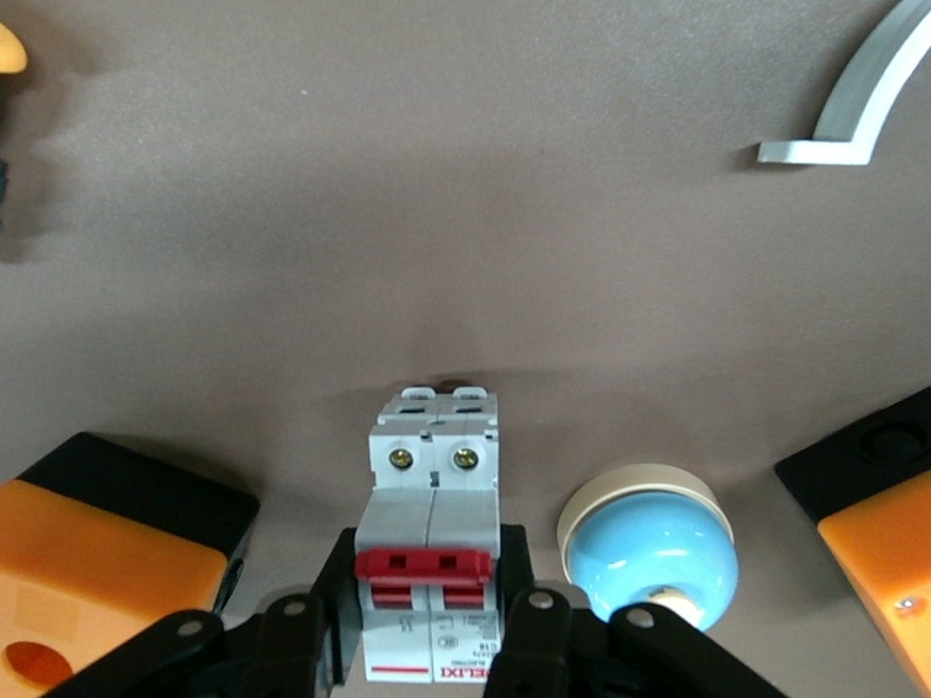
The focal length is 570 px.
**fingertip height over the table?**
roughly 5.2 centimeters

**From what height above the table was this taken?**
roughly 18.2 centimeters

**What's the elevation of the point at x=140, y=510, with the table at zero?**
roughly 2.6 centimeters

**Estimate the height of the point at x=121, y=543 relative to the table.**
roughly 4.1 centimeters

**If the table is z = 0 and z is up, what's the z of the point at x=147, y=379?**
roughly 0.0 centimeters

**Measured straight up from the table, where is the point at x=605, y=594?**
roughly 3.5 centimeters

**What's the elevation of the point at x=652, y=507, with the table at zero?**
roughly 2.1 centimeters

